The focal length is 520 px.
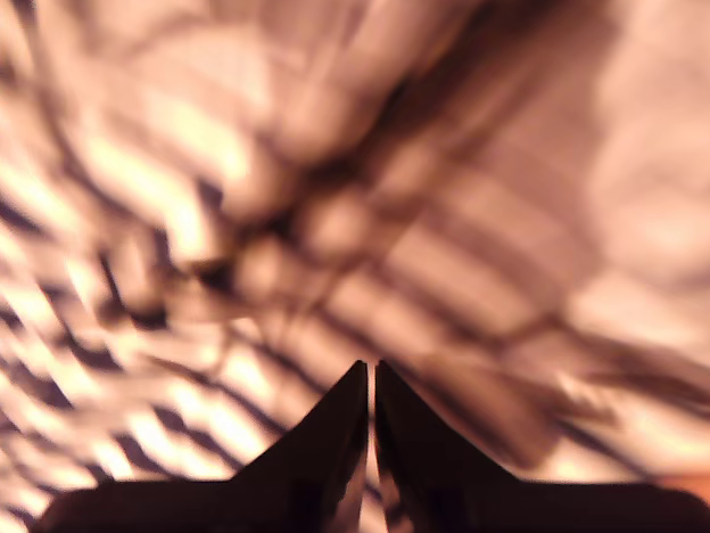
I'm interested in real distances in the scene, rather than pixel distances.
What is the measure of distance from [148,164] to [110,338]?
5.8 centimetres

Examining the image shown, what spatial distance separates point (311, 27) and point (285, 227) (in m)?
0.05

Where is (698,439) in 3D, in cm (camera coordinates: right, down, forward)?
(8.4, 4.2, 12.6)

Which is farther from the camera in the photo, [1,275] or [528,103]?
[1,275]

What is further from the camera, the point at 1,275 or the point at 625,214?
the point at 1,275

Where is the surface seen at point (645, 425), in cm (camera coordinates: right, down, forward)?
(7.2, 4.0, 12.9)

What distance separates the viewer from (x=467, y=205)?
12.2 centimetres

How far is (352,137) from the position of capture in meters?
0.12

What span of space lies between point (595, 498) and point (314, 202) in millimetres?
94

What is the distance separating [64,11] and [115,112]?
0.088 ft

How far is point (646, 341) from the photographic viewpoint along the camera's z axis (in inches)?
4.79

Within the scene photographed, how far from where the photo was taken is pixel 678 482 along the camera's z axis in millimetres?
127

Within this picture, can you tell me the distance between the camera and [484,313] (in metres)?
0.13

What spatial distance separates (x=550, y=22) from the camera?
10.6cm

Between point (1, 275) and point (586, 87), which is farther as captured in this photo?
point (1, 275)

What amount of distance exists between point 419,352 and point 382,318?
0.53 inches

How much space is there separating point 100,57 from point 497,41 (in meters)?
0.10

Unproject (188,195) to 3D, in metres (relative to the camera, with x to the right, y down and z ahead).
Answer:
(-0.044, -0.019, 0.138)

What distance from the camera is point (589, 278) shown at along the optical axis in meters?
0.12

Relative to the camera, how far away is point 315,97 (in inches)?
4.83

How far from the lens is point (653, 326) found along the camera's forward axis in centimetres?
12.0
